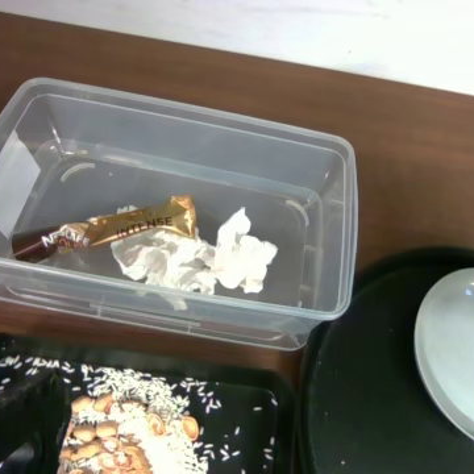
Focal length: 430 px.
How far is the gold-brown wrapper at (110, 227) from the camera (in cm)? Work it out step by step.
Physical span ~ 16.5 cm
Endpoints: (11, 243), (195, 215)
Apparent span = sqrt((195 - 11)**2 + (243 - 215)**2) = 186 px
Depth = focal length * physical span / apparent span = 430 * 16.5 / 186 = 38.1 cm
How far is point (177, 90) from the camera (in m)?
0.554
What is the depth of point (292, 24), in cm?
56.5
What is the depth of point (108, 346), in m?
0.387
